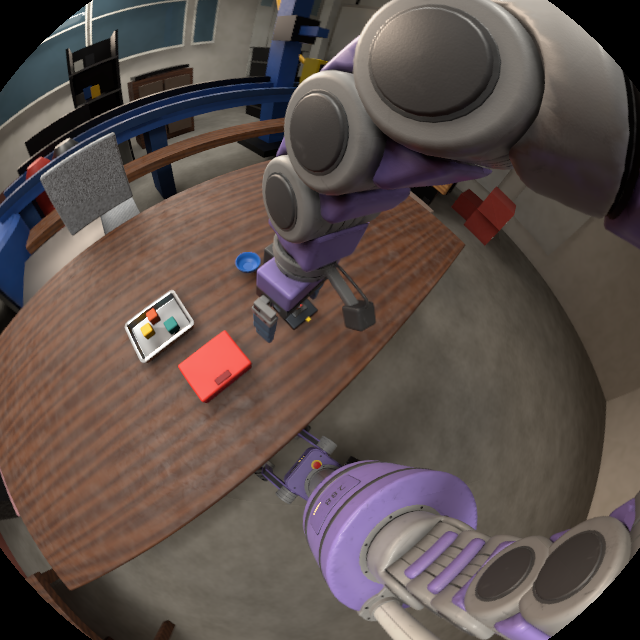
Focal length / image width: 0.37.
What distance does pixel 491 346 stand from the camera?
1.96 metres

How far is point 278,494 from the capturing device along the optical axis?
0.86 metres

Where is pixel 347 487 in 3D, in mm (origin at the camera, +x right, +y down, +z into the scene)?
(55, 335, 390)

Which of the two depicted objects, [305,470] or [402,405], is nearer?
[305,470]

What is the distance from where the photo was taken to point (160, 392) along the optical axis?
1.876ft

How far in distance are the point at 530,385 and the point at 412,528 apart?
2.85 metres

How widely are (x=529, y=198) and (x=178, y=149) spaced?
16.545 ft

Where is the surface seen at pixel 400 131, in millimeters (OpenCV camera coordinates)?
(29, -67, 62)

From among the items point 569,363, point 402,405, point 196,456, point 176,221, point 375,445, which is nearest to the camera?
point 196,456

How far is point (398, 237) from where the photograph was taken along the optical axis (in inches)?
43.08

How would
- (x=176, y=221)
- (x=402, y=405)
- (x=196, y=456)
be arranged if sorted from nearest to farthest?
(x=196, y=456), (x=176, y=221), (x=402, y=405)

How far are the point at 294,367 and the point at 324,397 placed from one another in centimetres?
12.8

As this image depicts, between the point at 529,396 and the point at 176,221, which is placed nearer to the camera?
the point at 176,221

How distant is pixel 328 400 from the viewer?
683 mm

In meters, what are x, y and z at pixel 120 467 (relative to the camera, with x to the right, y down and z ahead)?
(-0.600, 0.443, 0.430)

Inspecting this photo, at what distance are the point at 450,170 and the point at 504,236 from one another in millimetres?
4877

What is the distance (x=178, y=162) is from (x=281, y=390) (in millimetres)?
3234

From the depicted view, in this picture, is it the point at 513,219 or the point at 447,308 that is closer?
the point at 447,308

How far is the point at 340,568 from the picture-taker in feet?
0.77

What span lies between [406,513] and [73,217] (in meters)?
1.80

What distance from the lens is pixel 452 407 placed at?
1.58m

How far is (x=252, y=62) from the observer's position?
7.530ft

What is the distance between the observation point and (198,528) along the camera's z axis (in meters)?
0.88
